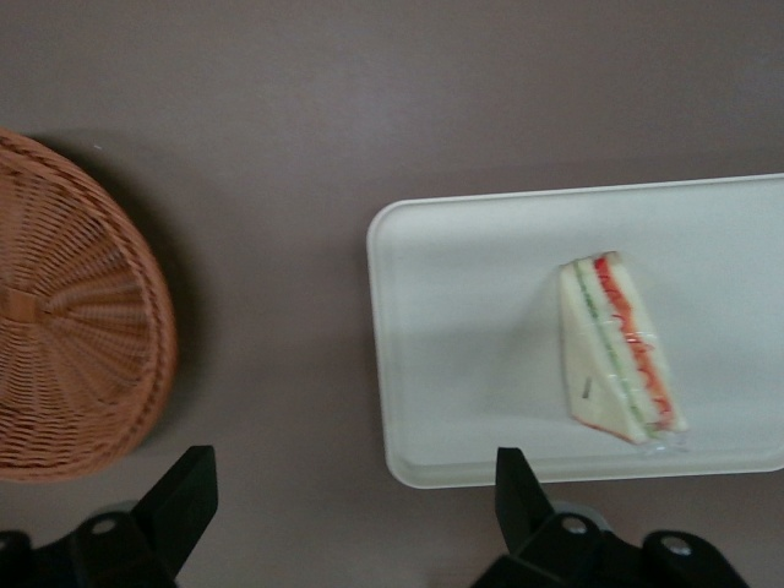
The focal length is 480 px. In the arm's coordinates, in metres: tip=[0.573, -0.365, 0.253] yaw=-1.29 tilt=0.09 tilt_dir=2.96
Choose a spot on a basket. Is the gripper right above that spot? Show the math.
Basket: at (74, 355)
Where the gripper would land: (390, 292)
Gap right in the picture ≈ -0.278 m
Gap up in the picture ≈ -0.053 m
Picture right, in the arm's axes = (cos(yaw), sin(yaw)) = (cos(-1.29), sin(-1.29)) = (0.277, -0.961)
Picture up, in the arm's axes = (-sin(yaw), cos(yaw)) = (0.961, 0.277)
Move = gap right · picture right + gap up · picture up = -0.278 · (0.277, -0.961) + (-0.053) · (0.961, 0.277) = (-0.128, 0.252) m
Target = tip + move = (0.573, -0.365) + (-0.128, 0.252) = (0.445, -0.113) m
Distance to move = √((-0.128)² + 0.252²) = 0.283 m
Lined up (within 0.02 m)? 0.283 ≥ 0.02, so no
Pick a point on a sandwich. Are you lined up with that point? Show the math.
Sandwich: at (619, 349)
Where the gripper would land: (390, 292)
Gap right in the picture ≈ 0.167 m
Gap up in the picture ≈ -0.028 m
Picture right, in the arm's axes = (cos(yaw), sin(yaw)) = (cos(-1.29), sin(-1.29)) = (0.277, -0.961)
Picture up, in the arm's axes = (-sin(yaw), cos(yaw)) = (0.961, 0.277)
Move = gap right · picture right + gap up · picture up = 0.167 · (0.277, -0.961) + (-0.028) · (0.961, 0.277) = (0.019, -0.168) m
Target = tip + move = (0.573, -0.365) + (0.019, -0.168) = (0.592, -0.533) m
Distance to move = √(0.019² + (-0.168)²) = 0.169 m
Lined up (within 0.02 m)? 0.169 ≥ 0.02, so no
